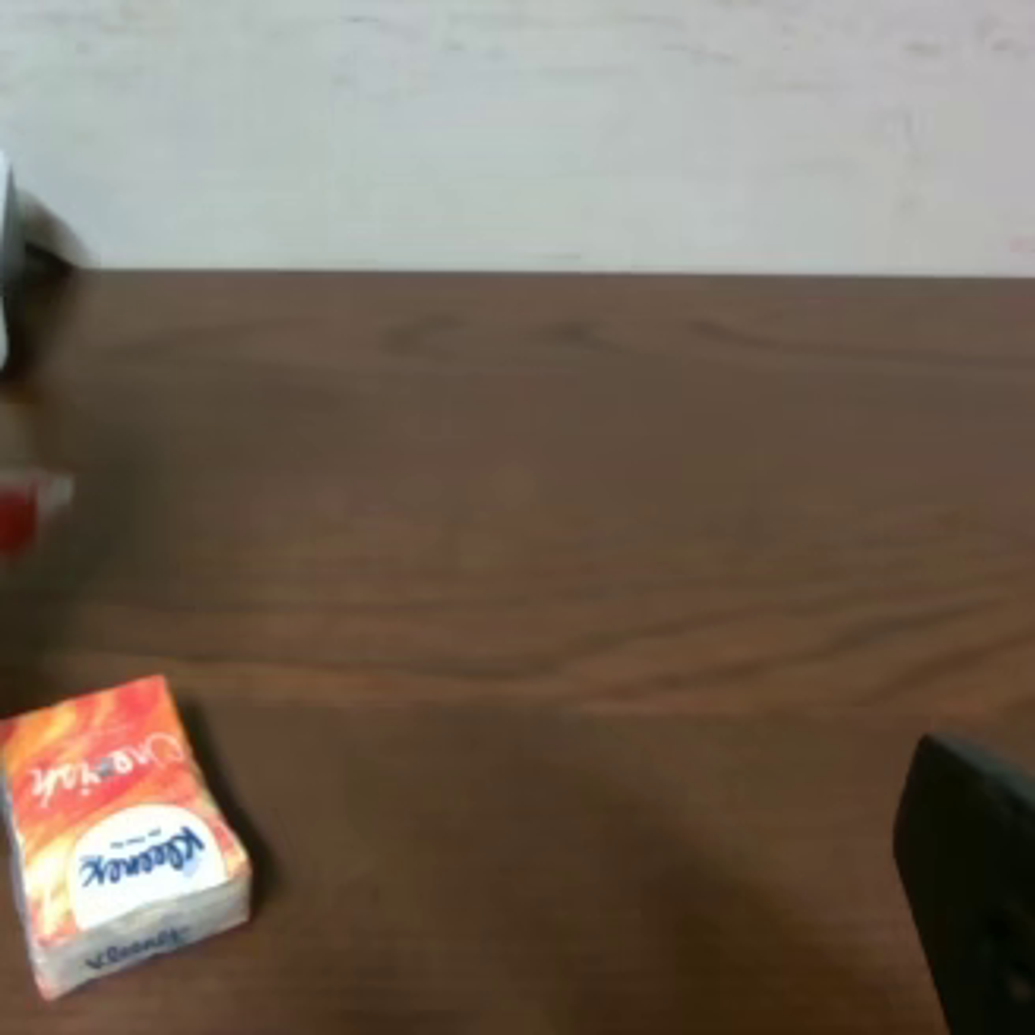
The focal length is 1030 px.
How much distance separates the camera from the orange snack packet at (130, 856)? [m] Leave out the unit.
0.242
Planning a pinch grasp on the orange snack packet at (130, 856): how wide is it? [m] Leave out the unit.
0.048
